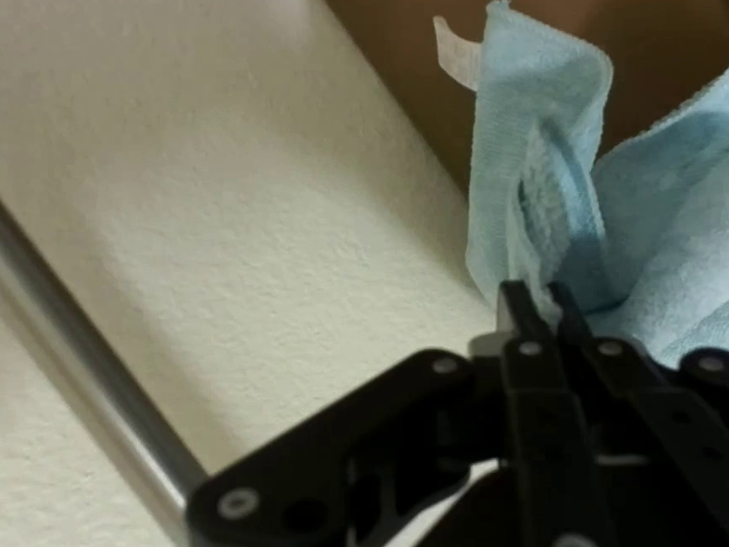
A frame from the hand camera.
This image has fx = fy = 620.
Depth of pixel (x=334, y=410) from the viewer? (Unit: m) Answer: It's 0.109 m away.
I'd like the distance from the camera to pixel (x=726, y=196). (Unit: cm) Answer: It's roughly 16.0 cm from the lens.
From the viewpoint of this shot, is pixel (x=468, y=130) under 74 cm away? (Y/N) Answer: Y
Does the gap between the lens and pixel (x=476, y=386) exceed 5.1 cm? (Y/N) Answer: Y
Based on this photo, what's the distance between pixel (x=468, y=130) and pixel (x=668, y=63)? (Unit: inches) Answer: Approximately 4.7 in.
